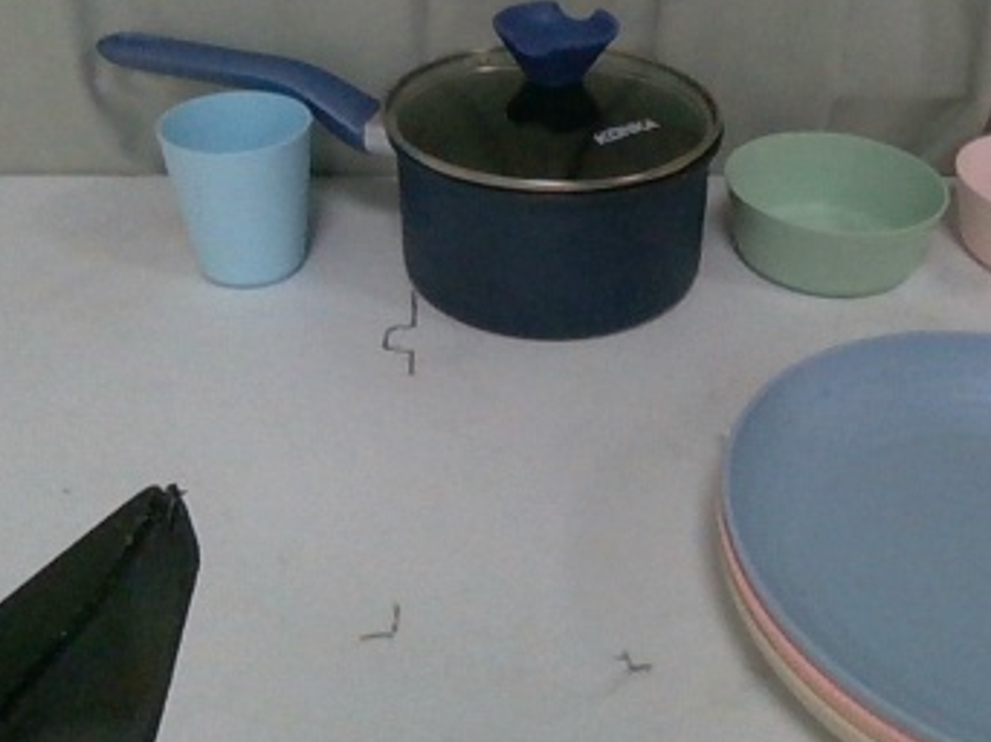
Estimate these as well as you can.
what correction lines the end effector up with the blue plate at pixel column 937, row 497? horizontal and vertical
0.150 meters to the right, 0.243 meters down
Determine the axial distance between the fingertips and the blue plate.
0.271 meters
